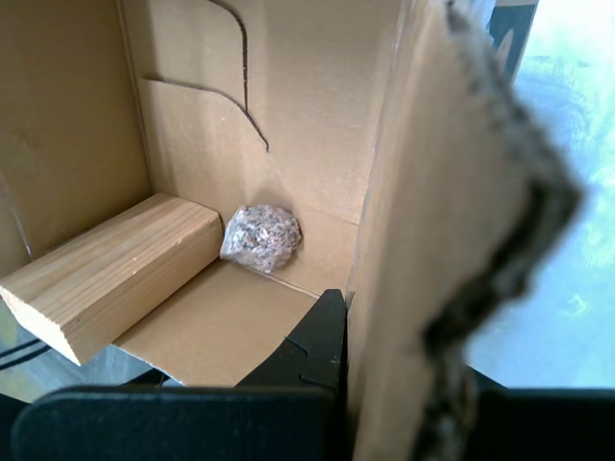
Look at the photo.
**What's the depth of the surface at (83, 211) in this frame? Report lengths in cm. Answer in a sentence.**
The z-distance from the camera to the surface at (83, 211) is 26.1 cm.

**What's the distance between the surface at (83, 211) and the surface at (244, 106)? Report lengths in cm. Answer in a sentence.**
The distance separating the surface at (83, 211) and the surface at (244, 106) is roughly 13.1 cm.

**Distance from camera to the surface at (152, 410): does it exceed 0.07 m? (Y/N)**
N.

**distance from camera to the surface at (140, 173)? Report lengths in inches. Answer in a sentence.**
The distance from the camera to the surface at (140, 173) is 11.4 in.

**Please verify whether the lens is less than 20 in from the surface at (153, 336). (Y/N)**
Y.

